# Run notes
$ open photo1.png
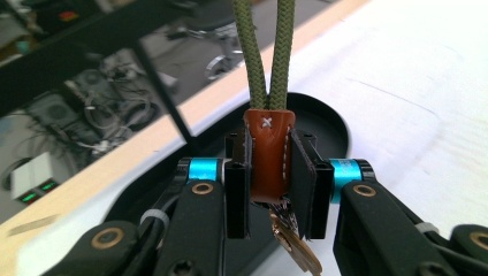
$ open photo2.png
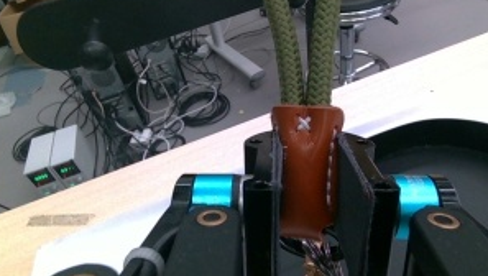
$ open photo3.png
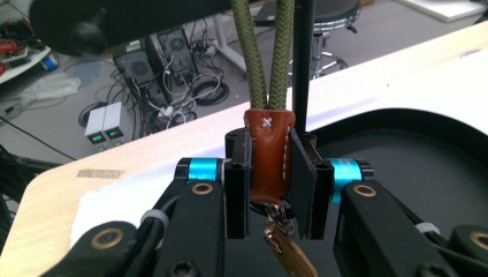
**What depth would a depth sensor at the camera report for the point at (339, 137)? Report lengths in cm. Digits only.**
26.3

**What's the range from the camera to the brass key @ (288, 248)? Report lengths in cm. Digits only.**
9.5

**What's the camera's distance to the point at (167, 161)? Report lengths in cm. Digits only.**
31.2

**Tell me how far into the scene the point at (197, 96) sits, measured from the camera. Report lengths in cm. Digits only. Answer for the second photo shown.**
169.2

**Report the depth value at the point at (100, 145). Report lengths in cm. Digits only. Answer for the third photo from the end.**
141.9

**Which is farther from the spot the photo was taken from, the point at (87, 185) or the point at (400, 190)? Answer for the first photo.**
point at (87, 185)

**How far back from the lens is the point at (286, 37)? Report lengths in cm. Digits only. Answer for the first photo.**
8.6

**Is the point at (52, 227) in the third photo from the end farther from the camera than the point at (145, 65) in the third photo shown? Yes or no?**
No

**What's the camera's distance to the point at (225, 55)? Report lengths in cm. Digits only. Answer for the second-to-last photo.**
189.4

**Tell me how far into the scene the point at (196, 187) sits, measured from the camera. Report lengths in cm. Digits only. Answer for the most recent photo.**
7.1

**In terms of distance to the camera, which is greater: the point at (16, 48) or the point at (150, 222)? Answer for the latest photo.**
point at (16, 48)

